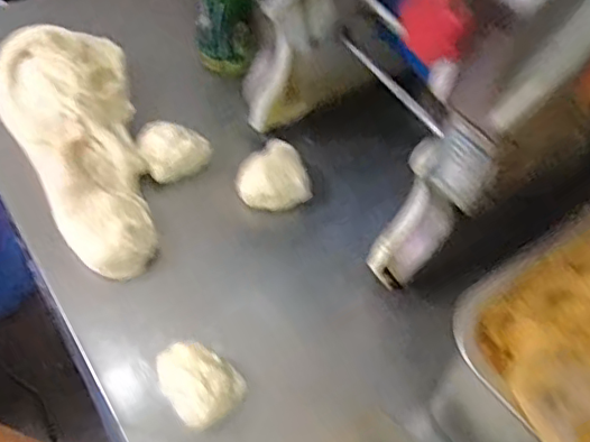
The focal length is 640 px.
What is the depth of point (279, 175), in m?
0.66
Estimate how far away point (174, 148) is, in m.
0.67
